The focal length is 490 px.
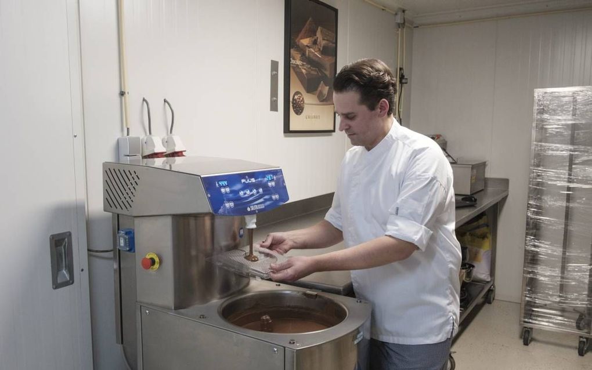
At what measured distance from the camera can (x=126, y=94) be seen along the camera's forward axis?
1618mm

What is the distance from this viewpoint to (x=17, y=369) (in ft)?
4.40

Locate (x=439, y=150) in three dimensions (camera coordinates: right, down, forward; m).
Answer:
(0.44, -0.11, 1.50)

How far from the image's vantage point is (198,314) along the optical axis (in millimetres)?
1259

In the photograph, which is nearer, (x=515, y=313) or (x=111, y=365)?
(x=111, y=365)

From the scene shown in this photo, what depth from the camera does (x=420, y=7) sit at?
3.77 metres

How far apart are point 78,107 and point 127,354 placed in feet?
2.46

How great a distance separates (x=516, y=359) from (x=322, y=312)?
7.14 feet

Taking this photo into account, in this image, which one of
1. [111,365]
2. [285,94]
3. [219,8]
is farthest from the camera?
[285,94]

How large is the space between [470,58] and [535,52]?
0.48 m

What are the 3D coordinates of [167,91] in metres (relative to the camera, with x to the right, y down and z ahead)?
(-0.47, -0.34, 1.79)

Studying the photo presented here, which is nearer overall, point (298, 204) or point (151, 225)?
point (151, 225)

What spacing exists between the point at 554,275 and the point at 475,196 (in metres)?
0.72

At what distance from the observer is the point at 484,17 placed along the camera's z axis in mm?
3850

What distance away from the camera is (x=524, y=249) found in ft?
11.6

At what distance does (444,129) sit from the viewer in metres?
4.14

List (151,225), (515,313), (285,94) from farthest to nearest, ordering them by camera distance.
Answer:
(515,313)
(285,94)
(151,225)

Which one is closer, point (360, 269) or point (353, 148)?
point (360, 269)

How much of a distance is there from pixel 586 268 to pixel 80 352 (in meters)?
2.98

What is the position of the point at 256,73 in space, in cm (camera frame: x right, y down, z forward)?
(-18, -52, 227)

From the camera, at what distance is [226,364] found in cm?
119

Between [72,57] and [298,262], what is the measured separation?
89 cm

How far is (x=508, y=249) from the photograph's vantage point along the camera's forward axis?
3.96 meters
